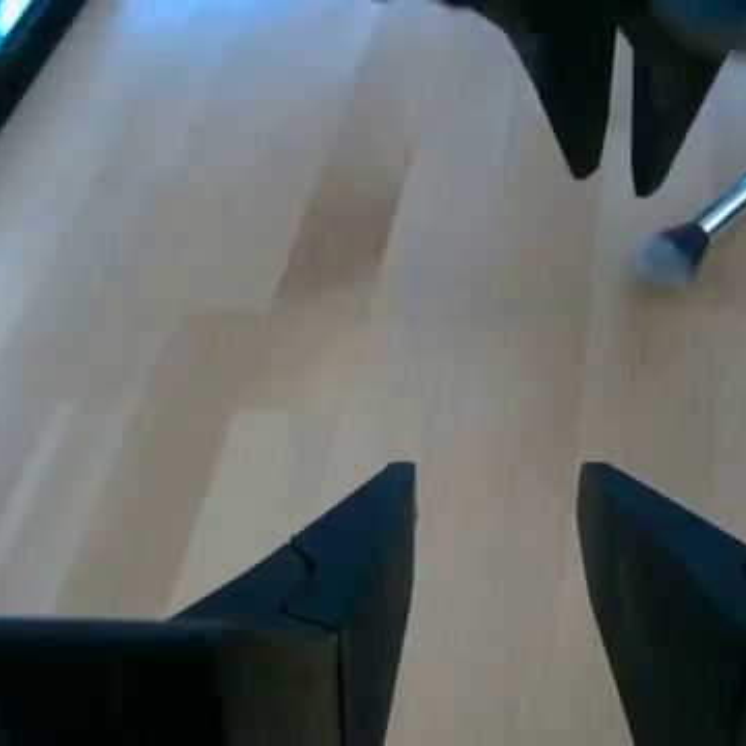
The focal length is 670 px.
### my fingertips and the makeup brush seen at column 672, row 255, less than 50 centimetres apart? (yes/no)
yes

